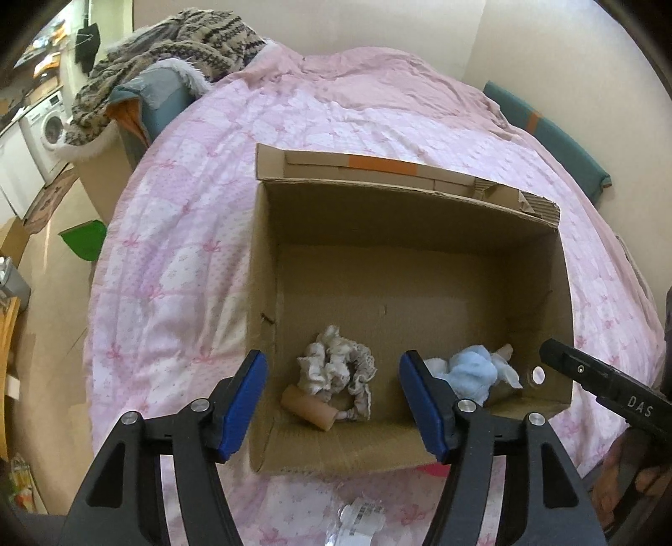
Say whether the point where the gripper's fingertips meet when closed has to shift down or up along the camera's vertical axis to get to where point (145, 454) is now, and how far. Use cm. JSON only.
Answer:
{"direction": "down", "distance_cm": 1.8}

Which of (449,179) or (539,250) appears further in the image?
(449,179)

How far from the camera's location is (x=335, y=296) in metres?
0.250

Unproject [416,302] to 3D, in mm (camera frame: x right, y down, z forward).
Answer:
(86, 17, 257)

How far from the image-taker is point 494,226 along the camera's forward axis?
203mm

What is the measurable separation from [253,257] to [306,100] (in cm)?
69.3

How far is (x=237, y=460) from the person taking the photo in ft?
0.582

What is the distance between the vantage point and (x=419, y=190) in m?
0.168

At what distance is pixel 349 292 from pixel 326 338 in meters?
0.055

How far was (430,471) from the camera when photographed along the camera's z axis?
17.8 centimetres

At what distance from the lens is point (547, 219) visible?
0.668 feet

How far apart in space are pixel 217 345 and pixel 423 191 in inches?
9.17

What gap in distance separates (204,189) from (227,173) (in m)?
0.053

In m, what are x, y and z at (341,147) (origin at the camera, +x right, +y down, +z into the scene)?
(0.017, -0.283, 0.477)

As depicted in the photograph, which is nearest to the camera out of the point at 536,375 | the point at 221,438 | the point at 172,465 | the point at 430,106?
the point at 221,438

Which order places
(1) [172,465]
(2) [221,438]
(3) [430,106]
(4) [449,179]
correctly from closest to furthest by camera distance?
(2) [221,438], (1) [172,465], (4) [449,179], (3) [430,106]

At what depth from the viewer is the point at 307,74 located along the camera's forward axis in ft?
2.971

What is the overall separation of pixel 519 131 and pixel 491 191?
0.922 meters

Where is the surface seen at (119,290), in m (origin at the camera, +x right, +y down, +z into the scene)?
(-0.244, 0.006, 0.221)

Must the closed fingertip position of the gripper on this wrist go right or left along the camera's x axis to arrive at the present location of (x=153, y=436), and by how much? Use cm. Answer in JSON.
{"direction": "left", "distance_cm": 5.8}

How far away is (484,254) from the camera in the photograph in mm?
272

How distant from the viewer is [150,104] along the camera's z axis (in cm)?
26.3

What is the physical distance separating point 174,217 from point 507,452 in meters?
0.372

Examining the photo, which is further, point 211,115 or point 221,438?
point 211,115

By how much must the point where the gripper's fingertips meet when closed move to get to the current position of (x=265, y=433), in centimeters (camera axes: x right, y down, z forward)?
(-4.9, 7.2, 3.0)

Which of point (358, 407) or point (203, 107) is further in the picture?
point (203, 107)

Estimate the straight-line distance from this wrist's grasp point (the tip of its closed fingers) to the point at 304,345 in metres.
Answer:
0.110
